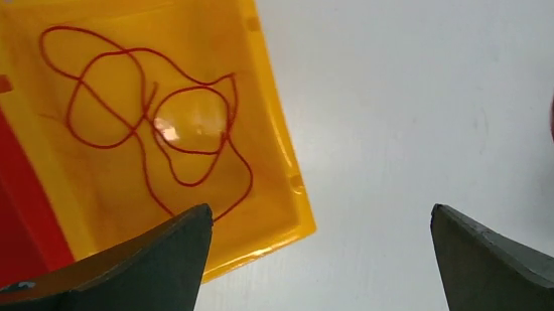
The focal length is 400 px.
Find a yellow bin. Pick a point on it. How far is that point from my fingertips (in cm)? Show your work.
Where the fingertips would meet: pixel (316, 216), depth ≈ 14.9 cm
Yellow bin: pixel (139, 103), depth ≈ 25.4 cm
Ahead = object depth - fingertip depth = 25.4 - 14.9 = 10.5 cm
Right of the fingertips ≈ -11.5 cm
Down from the fingertips ≈ -6.1 cm
Total distance = √(ahead² + right² + down²) = √(10.5² + (-11.5)² + (-6.1)²) = 16.7 cm
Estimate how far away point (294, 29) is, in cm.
29.4
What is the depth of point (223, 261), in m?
0.222
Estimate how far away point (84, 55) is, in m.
0.236
